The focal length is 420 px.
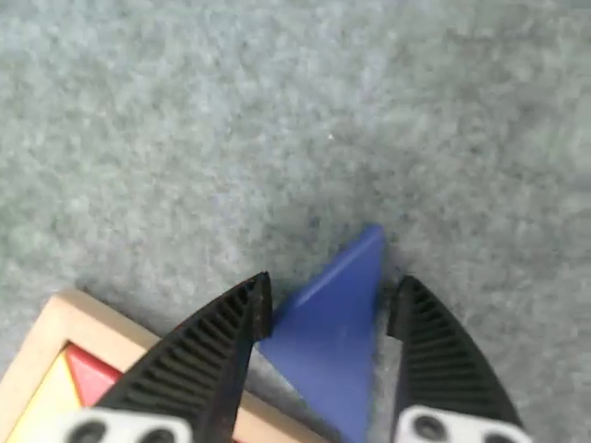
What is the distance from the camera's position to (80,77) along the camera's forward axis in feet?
0.37

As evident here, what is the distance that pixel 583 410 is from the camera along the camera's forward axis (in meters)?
0.13

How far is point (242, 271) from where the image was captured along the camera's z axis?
120 mm

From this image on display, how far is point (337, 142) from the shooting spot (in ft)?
0.37

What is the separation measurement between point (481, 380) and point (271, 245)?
6.0 cm

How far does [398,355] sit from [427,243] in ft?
0.11

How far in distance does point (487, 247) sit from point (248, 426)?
0.277 feet

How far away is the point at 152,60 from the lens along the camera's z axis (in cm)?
11.0

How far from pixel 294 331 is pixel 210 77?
0.07 meters

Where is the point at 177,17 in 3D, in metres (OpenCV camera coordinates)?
(-0.029, -0.051, 0.108)

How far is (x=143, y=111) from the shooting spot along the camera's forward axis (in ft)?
0.37

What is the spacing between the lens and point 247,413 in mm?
121

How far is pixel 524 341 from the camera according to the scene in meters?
0.12

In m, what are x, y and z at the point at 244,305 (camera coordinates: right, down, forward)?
(-0.011, 0.022, 0.104)

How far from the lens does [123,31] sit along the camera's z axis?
10.9 centimetres

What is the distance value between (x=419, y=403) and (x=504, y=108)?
77 millimetres

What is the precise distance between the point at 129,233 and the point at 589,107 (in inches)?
5.06

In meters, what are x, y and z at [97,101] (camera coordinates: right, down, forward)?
(-0.052, -0.031, 0.113)
